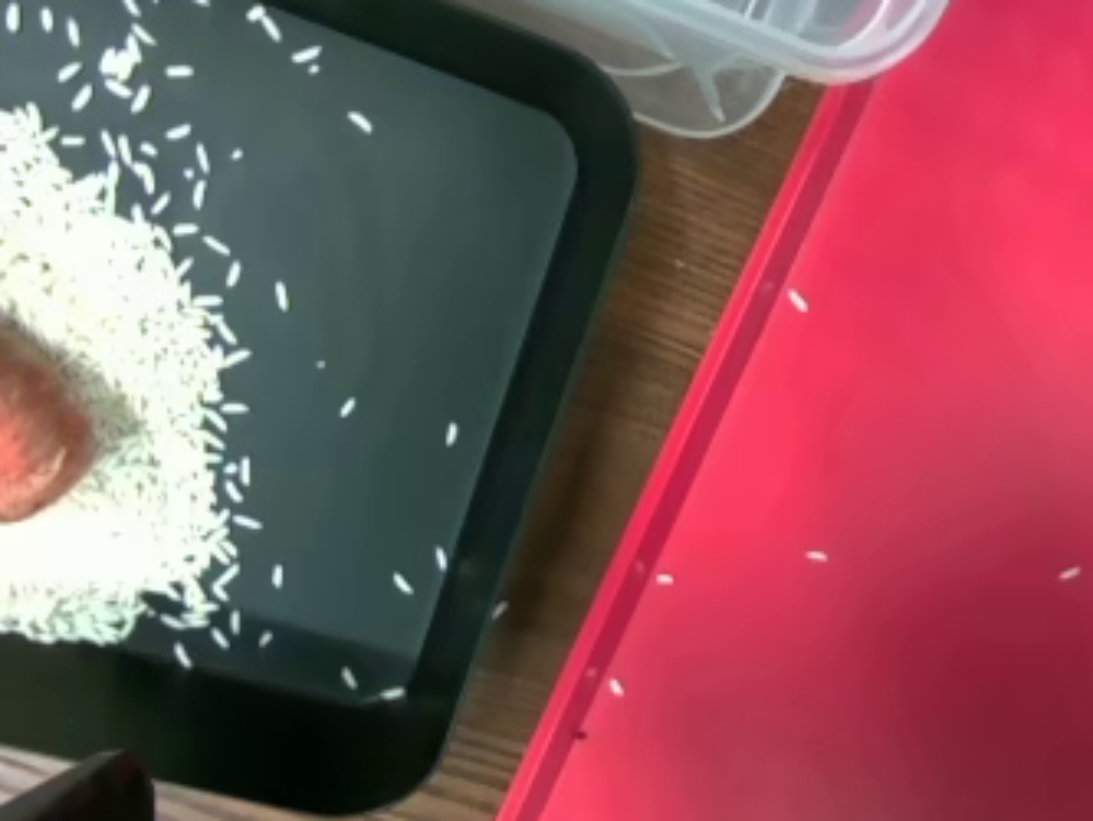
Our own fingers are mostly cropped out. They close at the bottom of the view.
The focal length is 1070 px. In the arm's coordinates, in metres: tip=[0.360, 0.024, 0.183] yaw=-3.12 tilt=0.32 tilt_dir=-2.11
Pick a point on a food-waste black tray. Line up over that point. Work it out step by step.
Food-waste black tray: at (434, 201)
Where the gripper would land: (556, 437)
Offset right in the picture ~ -0.029 m
Offset up in the picture ~ 0.058 m
Picture right, in the arm's axes = (cos(yaw), sin(yaw)) = (cos(-3.12), sin(-3.12)) = (-1.000, -0.022)
Picture up, in the arm's axes = (-sin(yaw), cos(yaw)) = (0.022, -1.000)
Move = offset right * picture right + offset up * picture up = -0.029 * (-1.000, -0.022) + 0.058 * (0.022, -1.000) = (0.030, -0.057) m
Target = tip + move = (0.360, 0.024) + (0.030, -0.057) = (0.390, -0.033) m
Length of the move = sqrt(0.030**2 + (-0.057)**2) = 0.064 m
Lined up to begin with (within 0.02 m)? 0.064 >= 0.02, so no
